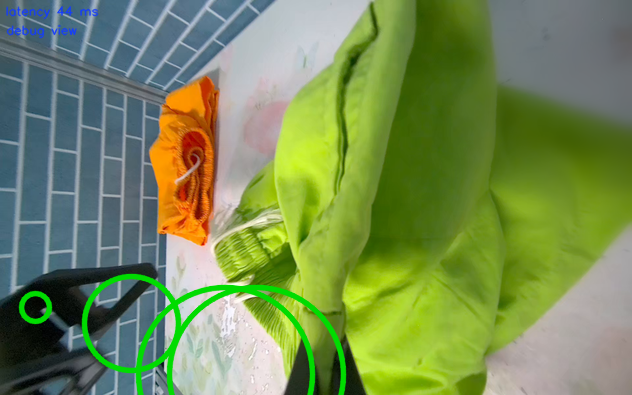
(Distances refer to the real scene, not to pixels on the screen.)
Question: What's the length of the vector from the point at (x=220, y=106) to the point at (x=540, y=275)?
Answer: 51.1 centimetres

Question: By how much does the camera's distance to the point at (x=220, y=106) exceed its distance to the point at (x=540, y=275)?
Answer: 30.1 centimetres

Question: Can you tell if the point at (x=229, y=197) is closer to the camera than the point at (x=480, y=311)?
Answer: No

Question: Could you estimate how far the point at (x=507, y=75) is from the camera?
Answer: 16.5 centimetres

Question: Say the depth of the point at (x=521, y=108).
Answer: 14.6 centimetres

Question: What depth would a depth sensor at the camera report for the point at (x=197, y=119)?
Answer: 45.0 centimetres

